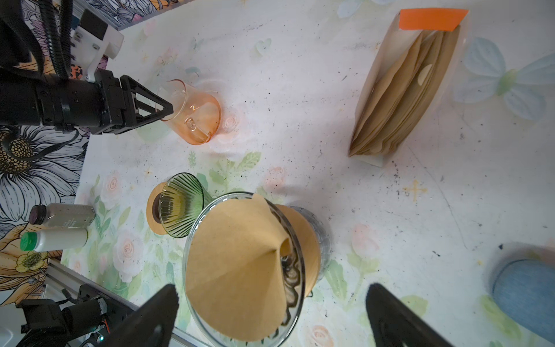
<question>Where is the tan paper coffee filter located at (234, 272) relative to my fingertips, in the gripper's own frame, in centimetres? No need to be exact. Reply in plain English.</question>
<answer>The TCP reaches the tan paper coffee filter located at (234, 272) after a tool-frame translation of 3 cm to the left, 7 cm down and 7 cm forward.</answer>
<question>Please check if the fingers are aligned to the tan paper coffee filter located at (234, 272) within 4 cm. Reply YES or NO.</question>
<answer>NO</answer>
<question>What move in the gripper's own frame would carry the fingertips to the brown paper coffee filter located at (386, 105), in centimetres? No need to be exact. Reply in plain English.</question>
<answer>It needs 13 cm to the right, 6 cm up and 17 cm forward.</answer>
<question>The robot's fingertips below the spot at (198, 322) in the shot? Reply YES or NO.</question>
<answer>NO.</answer>
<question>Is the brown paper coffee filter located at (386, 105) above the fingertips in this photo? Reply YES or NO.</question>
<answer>YES.</answer>
